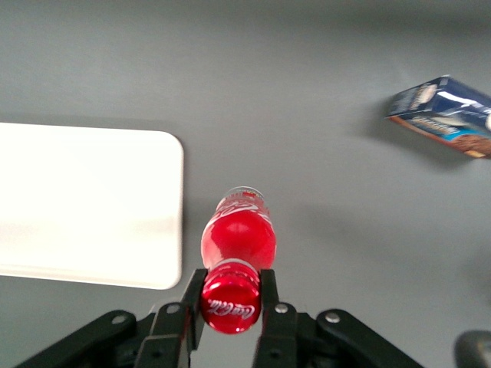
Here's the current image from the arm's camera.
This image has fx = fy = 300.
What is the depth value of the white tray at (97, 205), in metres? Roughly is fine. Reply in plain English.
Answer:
Its depth is about 0.50 meters.
